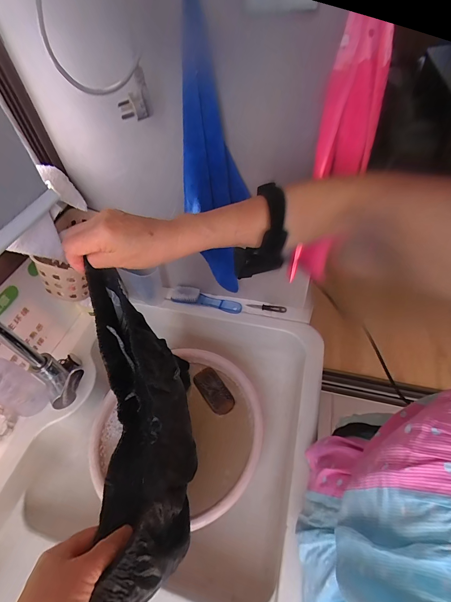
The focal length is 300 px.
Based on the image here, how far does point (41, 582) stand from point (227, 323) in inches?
22.68

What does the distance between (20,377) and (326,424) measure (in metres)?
1.20

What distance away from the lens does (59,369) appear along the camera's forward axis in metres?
0.61

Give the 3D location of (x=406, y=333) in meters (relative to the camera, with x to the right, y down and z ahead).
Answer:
(0.938, 0.166, 1.546)

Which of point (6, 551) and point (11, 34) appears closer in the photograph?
point (11, 34)

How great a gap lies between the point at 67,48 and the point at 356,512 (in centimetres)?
70.0

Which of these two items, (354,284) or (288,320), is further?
(354,284)

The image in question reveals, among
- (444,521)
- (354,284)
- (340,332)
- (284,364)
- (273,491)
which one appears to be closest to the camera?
(444,521)

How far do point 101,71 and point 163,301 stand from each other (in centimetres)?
49.3

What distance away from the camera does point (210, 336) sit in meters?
0.83

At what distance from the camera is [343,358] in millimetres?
1592

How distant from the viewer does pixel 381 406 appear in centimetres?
135.4

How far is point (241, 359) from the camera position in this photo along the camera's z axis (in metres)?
0.84

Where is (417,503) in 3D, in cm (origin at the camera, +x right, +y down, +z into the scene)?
(13.8, 14.5, 21.4)

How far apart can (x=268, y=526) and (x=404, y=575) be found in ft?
1.41

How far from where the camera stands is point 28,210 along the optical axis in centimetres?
51.4

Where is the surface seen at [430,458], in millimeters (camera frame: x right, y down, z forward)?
(147, 113, 214)

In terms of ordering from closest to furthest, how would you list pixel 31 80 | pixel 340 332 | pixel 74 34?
pixel 74 34, pixel 31 80, pixel 340 332

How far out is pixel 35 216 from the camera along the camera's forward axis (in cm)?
52.9

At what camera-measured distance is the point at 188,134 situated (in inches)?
18.26

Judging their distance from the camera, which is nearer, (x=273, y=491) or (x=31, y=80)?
(x=31, y=80)

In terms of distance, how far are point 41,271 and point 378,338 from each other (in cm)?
156.7

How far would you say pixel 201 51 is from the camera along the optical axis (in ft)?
1.29
